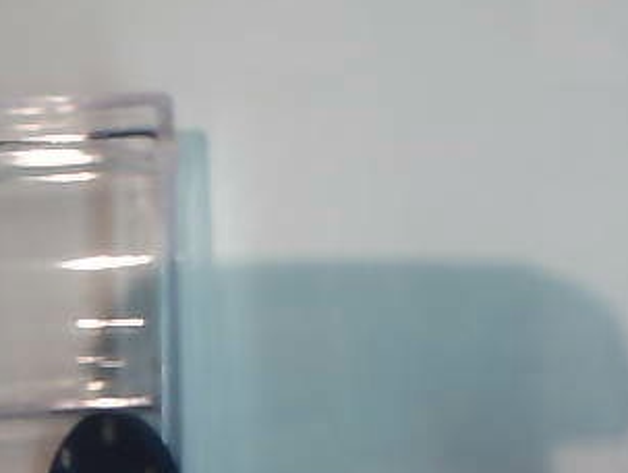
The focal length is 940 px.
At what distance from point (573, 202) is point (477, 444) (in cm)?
4.3

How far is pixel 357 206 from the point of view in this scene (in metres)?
0.156

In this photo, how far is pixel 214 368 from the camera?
0.147m

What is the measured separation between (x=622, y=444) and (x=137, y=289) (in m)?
0.079

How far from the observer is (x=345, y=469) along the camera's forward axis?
14.5cm

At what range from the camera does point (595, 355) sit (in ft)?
0.501

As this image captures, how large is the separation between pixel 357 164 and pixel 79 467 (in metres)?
0.065

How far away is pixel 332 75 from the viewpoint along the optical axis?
16.1 centimetres

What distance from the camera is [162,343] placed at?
148 millimetres

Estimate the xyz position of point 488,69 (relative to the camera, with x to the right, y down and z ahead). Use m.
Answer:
(0.030, -0.029, 0.163)

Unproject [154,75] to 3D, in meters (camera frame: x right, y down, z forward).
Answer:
(-0.027, -0.027, 0.159)

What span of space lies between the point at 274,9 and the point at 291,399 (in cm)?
6.7

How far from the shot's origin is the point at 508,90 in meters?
0.163

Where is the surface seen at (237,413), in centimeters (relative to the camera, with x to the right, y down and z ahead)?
(-1.2, 2.7, 14.6)

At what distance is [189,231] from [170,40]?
0.113ft

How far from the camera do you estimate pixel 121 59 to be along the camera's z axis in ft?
0.522

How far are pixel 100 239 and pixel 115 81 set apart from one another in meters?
0.028

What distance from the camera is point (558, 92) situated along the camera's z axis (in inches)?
6.43
